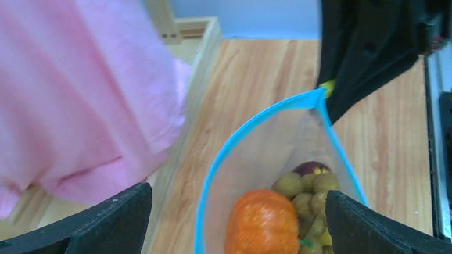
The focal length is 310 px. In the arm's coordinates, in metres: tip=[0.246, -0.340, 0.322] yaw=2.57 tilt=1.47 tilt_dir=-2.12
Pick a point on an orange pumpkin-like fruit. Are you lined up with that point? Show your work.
Orange pumpkin-like fruit: at (262, 242)
Where the gripper would land, going straight down: (265, 247)
Offset right in the picture ≈ -0.001 m
Offset up in the picture ≈ 0.004 m
Picture right, in the arm's axes = (cos(yaw), sin(yaw)) = (cos(2.57), sin(2.57)) = (-0.841, 0.541)
Picture up, in the arm's axes = (-sin(yaw), cos(yaw)) = (-0.541, -0.841)
Move = offset right × picture right + offset up × picture up = -0.001 × (-0.841, 0.541) + 0.004 × (-0.541, -0.841) = (-0.001, -0.004) m
New position = tip + move = (0.246, -0.340) + (-0.001, -0.004) = (0.245, -0.344) m
Distance to move = √((-0.001)² + (-0.004)²) = 0.004 m
Lined up (within 0.02 m)? 0.004 < 0.02, so yes
